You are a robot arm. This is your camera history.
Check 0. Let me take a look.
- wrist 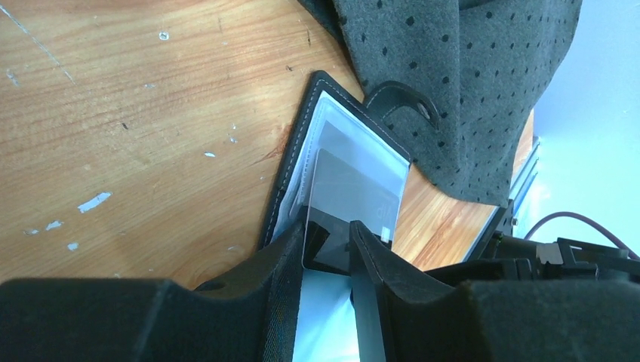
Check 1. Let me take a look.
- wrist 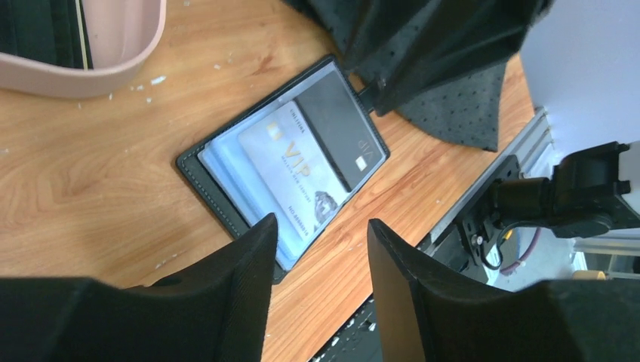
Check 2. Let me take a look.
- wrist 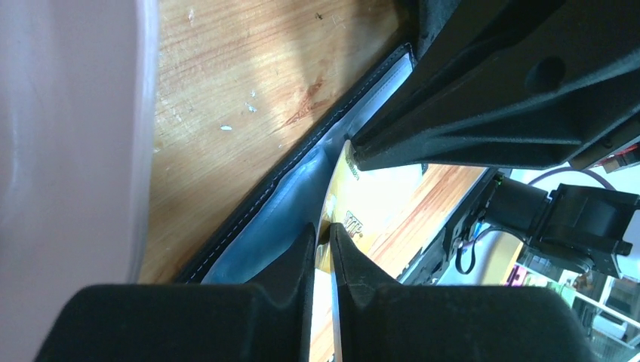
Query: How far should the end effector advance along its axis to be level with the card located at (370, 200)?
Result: 2.4 cm
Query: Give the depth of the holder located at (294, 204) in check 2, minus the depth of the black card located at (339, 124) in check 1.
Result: -12.4 cm
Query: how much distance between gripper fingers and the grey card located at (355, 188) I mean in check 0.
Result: 3.4 cm
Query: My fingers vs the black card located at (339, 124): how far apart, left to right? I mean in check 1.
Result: right 0.9 cm
